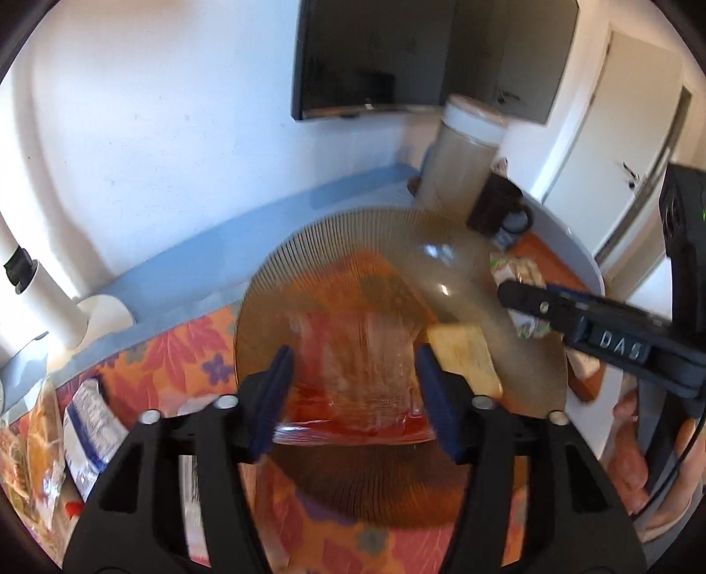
Q: Is the pale yellow snack located at [463, 358] more than 9.2 cm from where the picture was taken?
A: yes
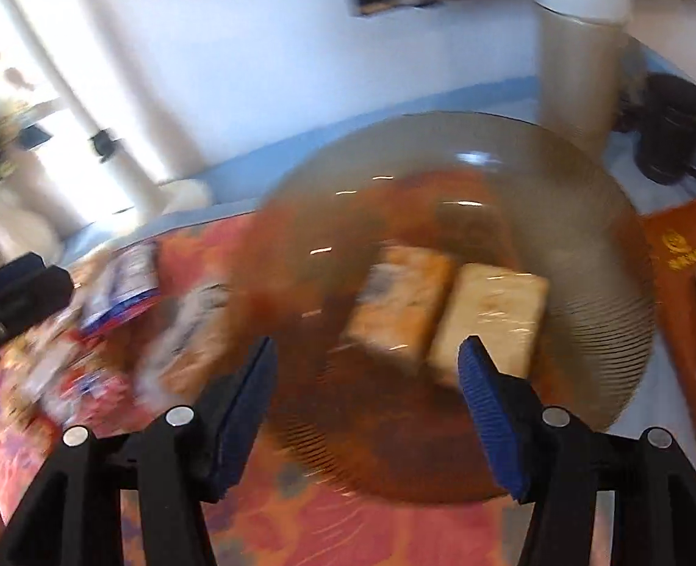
Q: Is the orange book located at [670, 262] more than 10 cm from where the picture was taken?
A: yes
